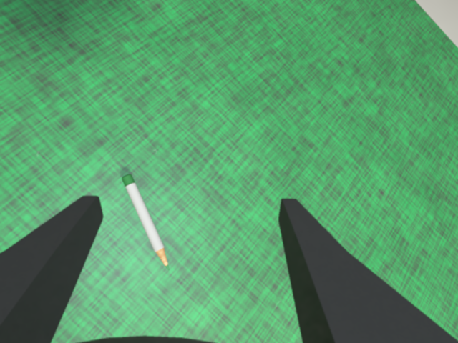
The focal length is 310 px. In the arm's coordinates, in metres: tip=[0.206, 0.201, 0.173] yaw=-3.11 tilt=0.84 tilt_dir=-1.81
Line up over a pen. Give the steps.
Pen: pixel (145, 218)
Going straight down, the gripper lands at: (151, 232)
Error right in the picture ~ -0.006 m
Error up in the picture ~ 0.012 m
Picture right, in the arm's axes = (cos(yaw), sin(yaw)) = (cos(-3.11), sin(-3.11)) = (-1.000, -0.032)
Picture up, in the arm's axes = (-sin(yaw), cos(yaw)) = (0.032, -1.000)
Move = error right * picture right + error up * picture up = -0.006 * (-1.000, -0.032) + 0.012 * (0.032, -1.000) = (0.006, -0.012) m
Target = tip + move = (0.206, 0.201) + (0.006, -0.012) = (0.212, 0.189) m
Distance to move = sqrt(0.006**2 + (-0.012)**2) = 0.013 m
Lined up before the move (within 0.02 m)? 0.013 < 0.02, so yes
